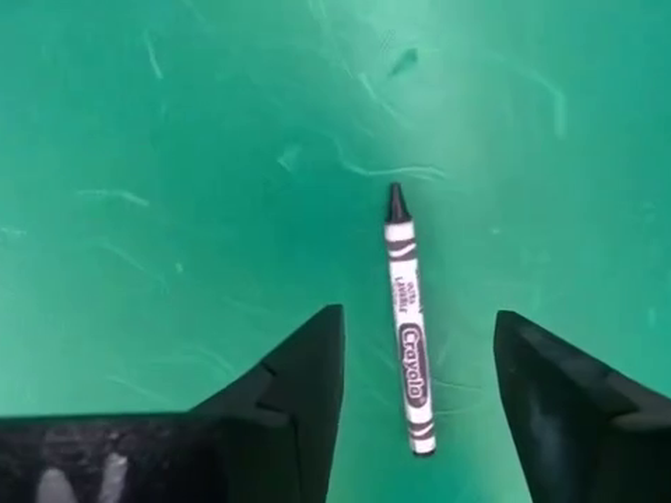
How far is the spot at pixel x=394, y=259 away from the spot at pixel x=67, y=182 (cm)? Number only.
8.8
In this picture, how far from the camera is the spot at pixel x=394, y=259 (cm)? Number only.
11.6
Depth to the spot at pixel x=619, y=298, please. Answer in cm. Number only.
12.8
